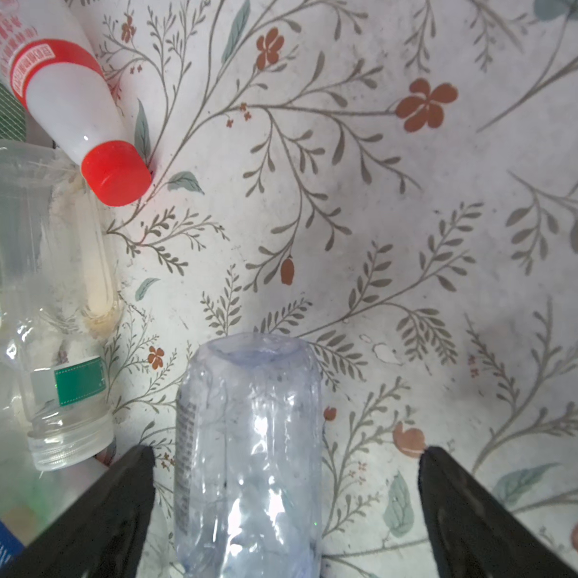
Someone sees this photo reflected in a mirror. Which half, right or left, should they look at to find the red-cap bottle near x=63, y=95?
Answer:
right
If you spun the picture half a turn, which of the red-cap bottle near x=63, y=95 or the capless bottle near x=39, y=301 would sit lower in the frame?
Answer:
the red-cap bottle
